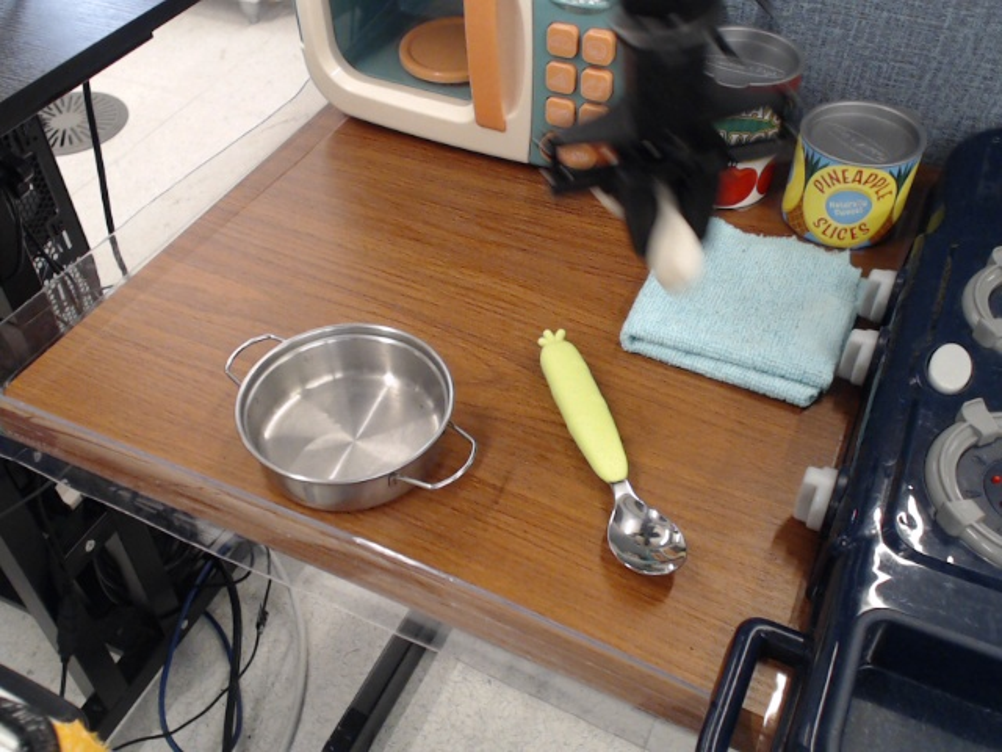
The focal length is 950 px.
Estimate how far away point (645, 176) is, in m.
0.397
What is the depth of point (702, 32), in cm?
34.7
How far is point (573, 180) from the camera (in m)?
0.403
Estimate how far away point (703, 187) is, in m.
0.401
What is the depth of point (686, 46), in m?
0.347
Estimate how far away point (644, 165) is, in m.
0.403
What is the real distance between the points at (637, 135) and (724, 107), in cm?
4.0
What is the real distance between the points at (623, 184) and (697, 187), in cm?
3.2
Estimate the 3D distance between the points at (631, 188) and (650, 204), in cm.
1.3
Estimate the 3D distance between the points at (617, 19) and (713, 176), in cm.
7.7
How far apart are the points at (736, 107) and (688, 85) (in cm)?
3.3
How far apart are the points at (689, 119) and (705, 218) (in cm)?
5.0
